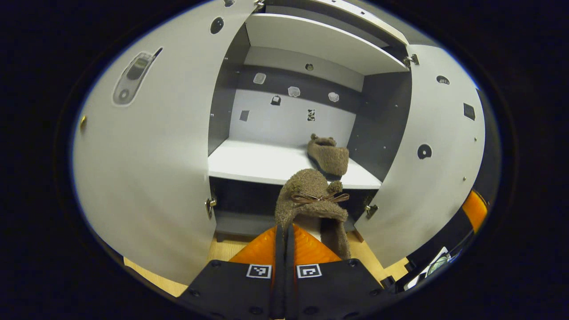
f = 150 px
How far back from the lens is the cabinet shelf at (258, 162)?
roughly 14.2 in
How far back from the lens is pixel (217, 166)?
roughly 11.7 in
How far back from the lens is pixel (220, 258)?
roughly 12.6 in
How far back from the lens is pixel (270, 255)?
roughly 3.3 in
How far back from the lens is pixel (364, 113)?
roughly 19.2 in
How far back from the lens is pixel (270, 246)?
roughly 3.9 in
